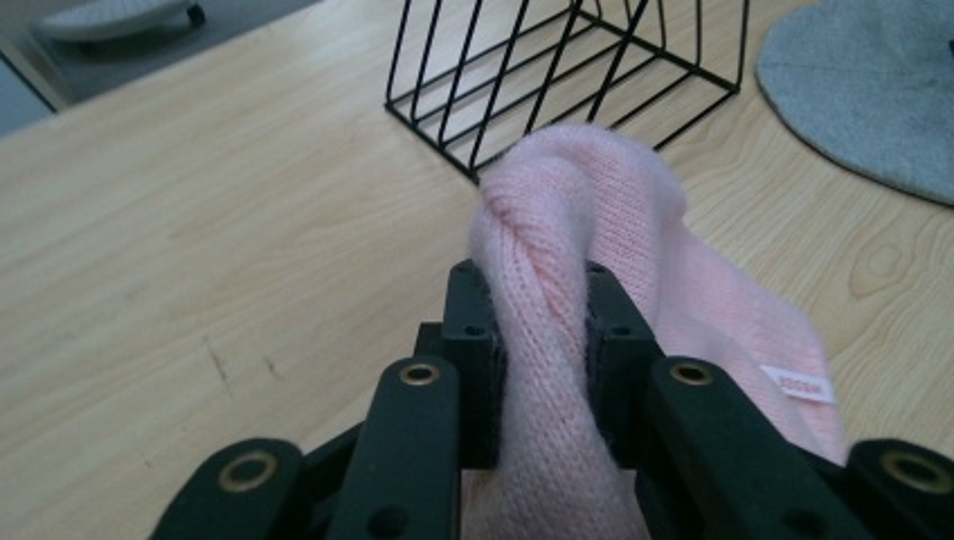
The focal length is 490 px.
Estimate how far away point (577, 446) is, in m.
0.08
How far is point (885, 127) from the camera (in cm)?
30.2
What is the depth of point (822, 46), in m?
0.35
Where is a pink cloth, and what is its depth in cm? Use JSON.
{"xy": [583, 201], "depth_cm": 12.0}
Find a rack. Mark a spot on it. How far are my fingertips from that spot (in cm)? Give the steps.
Where the fingertips would meet: at (522, 298), depth ≈ 11.2 cm
Rack: at (527, 61), depth ≈ 36.6 cm
Forward = object depth - fingertip depth = 36.6 - 11.2 = 25.4 cm
Right of the fingertips ≈ 2.9 cm
Down from the fingertips ≈ -16.3 cm
Straight-line distance = sqrt(forward^2 + right^2 + down^2) = sqrt(25.4^2 + 2.9^2 + (-16.3)^2) = 30.3 cm
